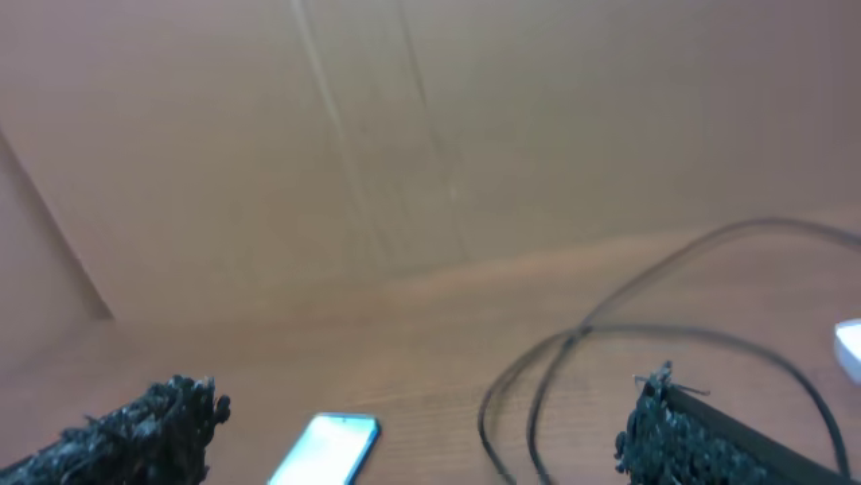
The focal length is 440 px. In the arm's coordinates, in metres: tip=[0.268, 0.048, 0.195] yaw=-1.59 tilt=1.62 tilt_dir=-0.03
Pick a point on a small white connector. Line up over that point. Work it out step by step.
Small white connector: pixel (848, 330)
Spot straight below the gripper: below the image
Error right in the image ≈ 0.249 m
Error up in the image ≈ 0.184 m
Image right, in the arm's axes = (cos(yaw), sin(yaw)) = (cos(-1.59), sin(-1.59)) = (-0.019, -1.000)
Image up, in the arm's axes = (-sin(yaw), cos(yaw)) = (1.000, -0.019)
Move = error right × image right + error up × image up = 0.249 × (-0.019, -1.000) + 0.184 × (1.000, -0.019) = (0.179, -0.252) m
Target = tip + move = (0.268, 0.048) + (0.179, -0.252) = (0.447, -0.204) m
Length of the move = √(0.179² + (-0.252)²) = 0.309 m
Already lined up (within 0.02 m)? 0.309 ≥ 0.02, so no
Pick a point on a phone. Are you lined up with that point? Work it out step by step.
Phone: pixel (324, 460)
Spot straight below the gripper: below the image
Error right in the image ≈ -0.152 m
Error up in the image ≈ 0.194 m
Image right, in the arm's axes = (cos(yaw), sin(yaw)) = (cos(-1.59), sin(-1.59)) = (-0.019, -1.000)
Image up, in the arm's axes = (-sin(yaw), cos(yaw)) = (1.000, -0.019)
Move = error right × image right + error up × image up = -0.152 × (-0.019, -1.000) + 0.194 × (1.000, -0.019) = (0.197, 0.148) m
Target = tip + move = (0.268, 0.048) + (0.197, 0.148) = (0.465, 0.196) m
Length of the move = √(0.197² + 0.148²) = 0.246 m
Lined up (within 0.02 m)? 0.246 ≥ 0.02, so no
